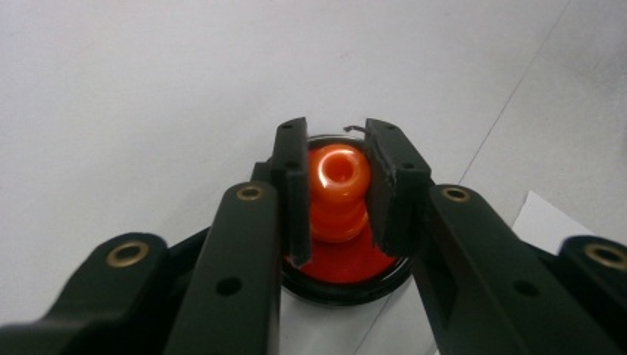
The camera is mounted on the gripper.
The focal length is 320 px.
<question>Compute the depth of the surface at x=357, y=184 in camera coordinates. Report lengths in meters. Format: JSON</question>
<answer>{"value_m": 0.10}</answer>
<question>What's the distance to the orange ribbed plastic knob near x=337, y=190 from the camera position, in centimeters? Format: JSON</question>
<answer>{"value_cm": 10}</answer>
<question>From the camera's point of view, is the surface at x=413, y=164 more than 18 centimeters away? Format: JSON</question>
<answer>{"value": false}</answer>
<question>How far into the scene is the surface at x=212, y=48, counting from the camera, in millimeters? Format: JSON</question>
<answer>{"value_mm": 175}</answer>
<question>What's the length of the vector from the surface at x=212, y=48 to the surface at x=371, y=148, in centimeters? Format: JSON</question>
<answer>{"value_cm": 12}</answer>
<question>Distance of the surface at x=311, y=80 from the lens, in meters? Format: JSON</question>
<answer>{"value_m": 0.17}</answer>
